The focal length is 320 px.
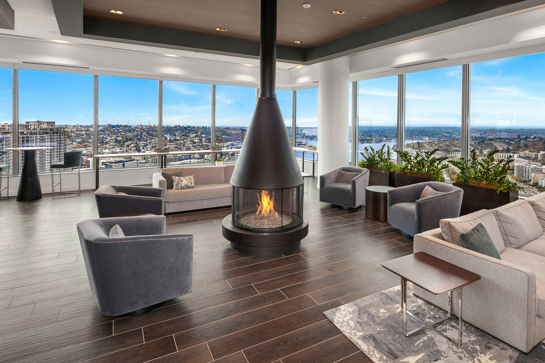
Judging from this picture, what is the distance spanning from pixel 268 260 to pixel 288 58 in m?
3.91

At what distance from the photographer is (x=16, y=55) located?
259 inches

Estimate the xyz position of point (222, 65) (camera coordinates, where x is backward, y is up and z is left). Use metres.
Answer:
(-8.70, 3.11, 1.33)

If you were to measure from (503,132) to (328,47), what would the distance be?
3275mm

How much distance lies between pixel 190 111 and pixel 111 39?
433 cm

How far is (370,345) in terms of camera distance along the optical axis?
223 cm

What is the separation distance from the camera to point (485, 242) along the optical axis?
2484mm

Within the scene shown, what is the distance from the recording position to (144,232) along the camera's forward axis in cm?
308

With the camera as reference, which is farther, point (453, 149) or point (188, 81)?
point (188, 81)

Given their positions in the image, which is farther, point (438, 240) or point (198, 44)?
point (198, 44)

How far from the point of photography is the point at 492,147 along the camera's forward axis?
18.3 ft

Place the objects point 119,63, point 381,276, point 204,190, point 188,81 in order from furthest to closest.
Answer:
1. point 188,81
2. point 119,63
3. point 204,190
4. point 381,276

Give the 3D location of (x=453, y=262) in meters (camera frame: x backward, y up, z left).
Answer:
(-2.46, -0.62, -1.37)

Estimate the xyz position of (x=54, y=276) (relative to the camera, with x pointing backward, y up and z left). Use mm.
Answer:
(-3250, -950, 2184)

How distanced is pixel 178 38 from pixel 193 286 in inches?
149

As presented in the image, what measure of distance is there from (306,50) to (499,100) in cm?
345

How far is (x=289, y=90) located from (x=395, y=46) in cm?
415

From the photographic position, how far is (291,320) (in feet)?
8.36

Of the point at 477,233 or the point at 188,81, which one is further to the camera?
the point at 188,81

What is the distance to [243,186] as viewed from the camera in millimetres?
3852

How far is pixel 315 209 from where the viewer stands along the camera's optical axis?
19.9 feet

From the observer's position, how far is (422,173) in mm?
5805

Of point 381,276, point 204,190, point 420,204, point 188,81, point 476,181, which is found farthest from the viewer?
point 188,81
